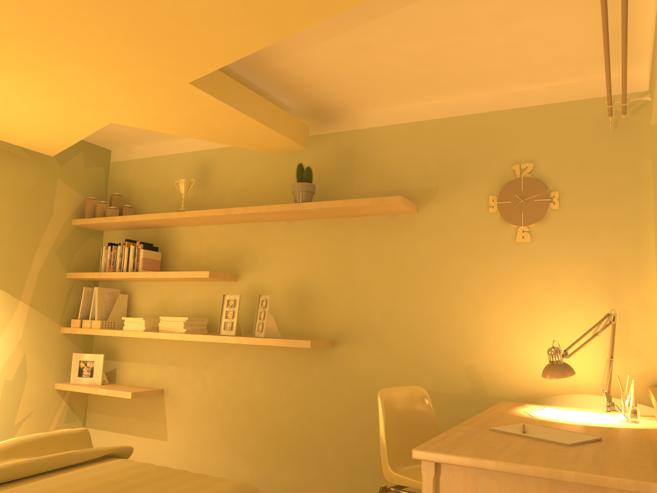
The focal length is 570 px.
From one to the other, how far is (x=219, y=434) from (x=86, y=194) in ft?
6.90

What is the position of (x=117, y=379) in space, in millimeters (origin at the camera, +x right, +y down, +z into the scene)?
(-1569, 991, 4236)

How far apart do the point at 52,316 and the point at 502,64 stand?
3429mm

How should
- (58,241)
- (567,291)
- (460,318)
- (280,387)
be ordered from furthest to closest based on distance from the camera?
(58,241) > (280,387) > (460,318) > (567,291)

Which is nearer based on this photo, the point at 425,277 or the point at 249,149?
the point at 425,277

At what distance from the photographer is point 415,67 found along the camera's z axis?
2.93 meters

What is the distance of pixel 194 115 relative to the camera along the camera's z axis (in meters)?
3.06

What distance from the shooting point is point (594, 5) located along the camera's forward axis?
2.32 meters

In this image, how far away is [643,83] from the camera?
2886 mm

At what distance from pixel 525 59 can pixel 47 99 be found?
7.93 ft

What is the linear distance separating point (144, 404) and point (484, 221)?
2698mm

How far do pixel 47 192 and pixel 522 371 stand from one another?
3394 mm

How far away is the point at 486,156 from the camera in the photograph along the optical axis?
10.5 ft

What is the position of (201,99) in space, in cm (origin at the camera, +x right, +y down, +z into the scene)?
(-63, -73, 284)

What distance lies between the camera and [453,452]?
1623 millimetres

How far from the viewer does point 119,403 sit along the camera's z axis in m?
4.20

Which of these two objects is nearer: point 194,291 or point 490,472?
point 490,472

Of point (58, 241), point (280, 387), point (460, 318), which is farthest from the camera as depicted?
point (58, 241)

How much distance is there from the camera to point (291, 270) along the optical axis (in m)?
3.68

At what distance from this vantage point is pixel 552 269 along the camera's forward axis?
2.96m

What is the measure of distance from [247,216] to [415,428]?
168 cm

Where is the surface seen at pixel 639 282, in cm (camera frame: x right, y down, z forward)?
(152, 18, 277)

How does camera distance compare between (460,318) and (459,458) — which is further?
(460,318)
